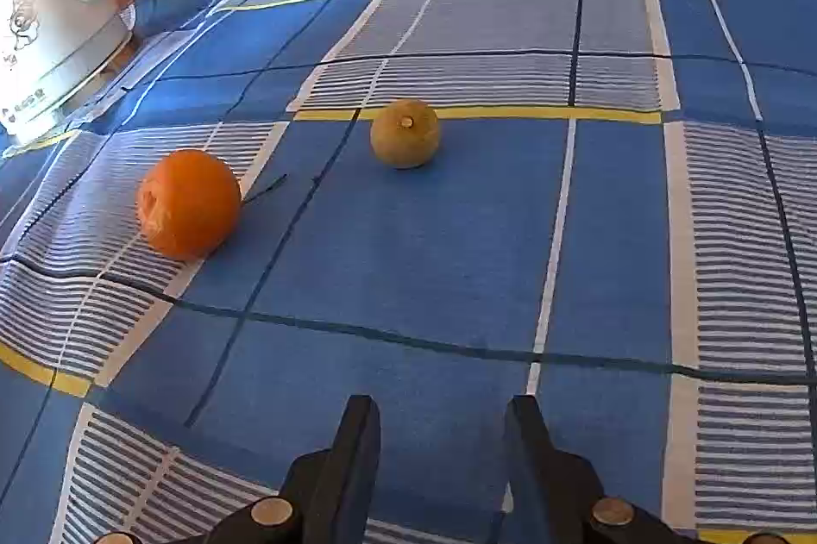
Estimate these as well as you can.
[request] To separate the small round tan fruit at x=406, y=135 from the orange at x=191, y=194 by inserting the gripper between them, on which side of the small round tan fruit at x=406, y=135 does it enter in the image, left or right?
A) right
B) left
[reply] B) left
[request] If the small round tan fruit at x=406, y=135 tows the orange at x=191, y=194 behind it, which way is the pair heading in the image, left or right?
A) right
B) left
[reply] A) right
